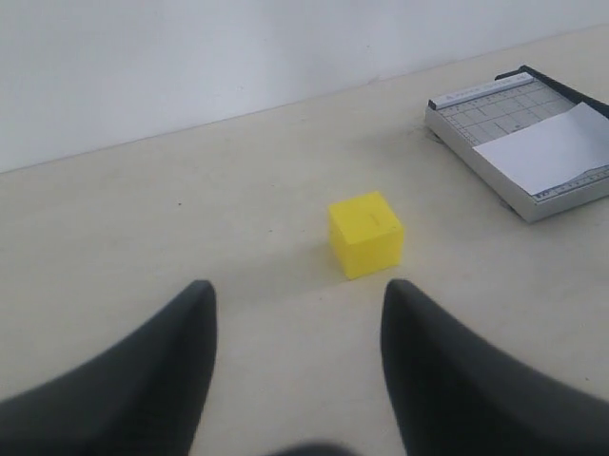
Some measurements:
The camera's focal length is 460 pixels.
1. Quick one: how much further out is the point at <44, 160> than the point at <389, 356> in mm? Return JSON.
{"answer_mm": 564}
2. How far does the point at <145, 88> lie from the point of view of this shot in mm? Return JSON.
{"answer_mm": 656}
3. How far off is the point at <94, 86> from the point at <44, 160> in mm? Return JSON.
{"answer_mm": 144}
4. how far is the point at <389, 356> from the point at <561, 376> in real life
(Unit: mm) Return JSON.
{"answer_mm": 381}
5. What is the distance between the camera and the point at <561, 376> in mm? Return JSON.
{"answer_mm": 413}
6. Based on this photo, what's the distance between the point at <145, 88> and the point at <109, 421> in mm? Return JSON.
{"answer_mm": 652}
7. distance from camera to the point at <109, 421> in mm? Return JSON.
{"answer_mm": 65}
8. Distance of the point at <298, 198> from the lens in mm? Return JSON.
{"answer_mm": 594}
